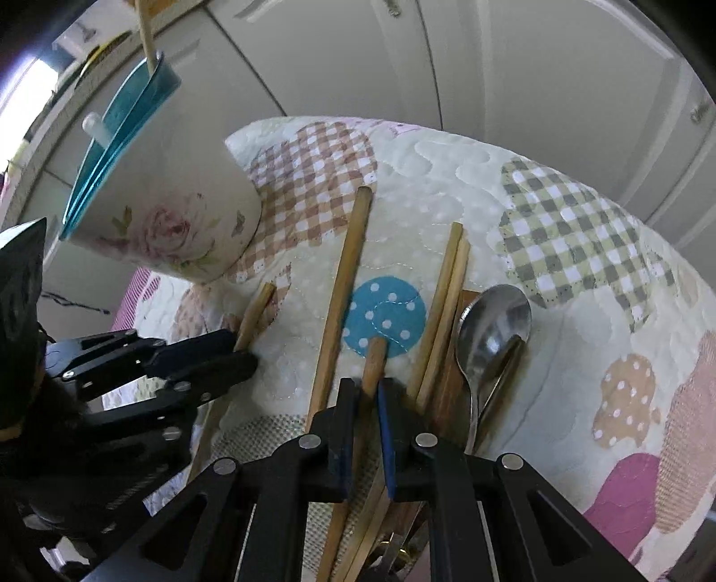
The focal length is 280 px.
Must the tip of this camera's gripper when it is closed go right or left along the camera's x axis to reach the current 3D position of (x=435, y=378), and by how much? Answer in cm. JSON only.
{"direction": "right", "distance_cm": 2.9}

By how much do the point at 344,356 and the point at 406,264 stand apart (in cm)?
5.0

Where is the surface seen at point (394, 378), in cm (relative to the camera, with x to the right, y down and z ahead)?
(1.4, 2.6, 11.3)

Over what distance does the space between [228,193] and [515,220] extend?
14.5cm

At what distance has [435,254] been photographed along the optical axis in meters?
0.120

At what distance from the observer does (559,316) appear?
97 mm

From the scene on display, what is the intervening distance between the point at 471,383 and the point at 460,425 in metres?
0.018

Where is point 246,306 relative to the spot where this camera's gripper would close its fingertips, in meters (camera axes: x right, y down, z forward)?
(-0.065, -0.043, 0.015)

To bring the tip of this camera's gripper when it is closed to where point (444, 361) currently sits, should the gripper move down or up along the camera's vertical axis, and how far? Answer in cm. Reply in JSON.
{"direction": "up", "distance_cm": 1.9}

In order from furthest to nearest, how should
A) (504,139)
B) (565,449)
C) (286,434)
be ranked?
(504,139) → (286,434) → (565,449)

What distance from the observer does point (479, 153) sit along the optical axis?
4.94 inches

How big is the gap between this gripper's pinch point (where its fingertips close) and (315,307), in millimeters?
47

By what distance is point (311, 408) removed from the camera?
11.6cm

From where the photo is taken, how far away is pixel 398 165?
13.8 centimetres

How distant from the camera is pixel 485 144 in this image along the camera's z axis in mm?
126

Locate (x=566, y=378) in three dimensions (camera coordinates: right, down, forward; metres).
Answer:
(0.086, 0.025, 0.090)

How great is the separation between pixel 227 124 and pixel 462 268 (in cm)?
66.7

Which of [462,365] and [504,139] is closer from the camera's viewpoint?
[462,365]

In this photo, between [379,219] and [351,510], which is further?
[379,219]

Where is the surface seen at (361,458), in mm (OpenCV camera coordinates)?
(0, 60, 106)

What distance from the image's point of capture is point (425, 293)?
0.118m

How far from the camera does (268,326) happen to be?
0.137 m

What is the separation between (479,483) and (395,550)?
6.6cm

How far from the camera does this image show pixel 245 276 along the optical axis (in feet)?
0.495

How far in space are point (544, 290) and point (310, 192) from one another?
138 mm

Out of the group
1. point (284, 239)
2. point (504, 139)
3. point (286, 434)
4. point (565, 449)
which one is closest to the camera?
point (565, 449)
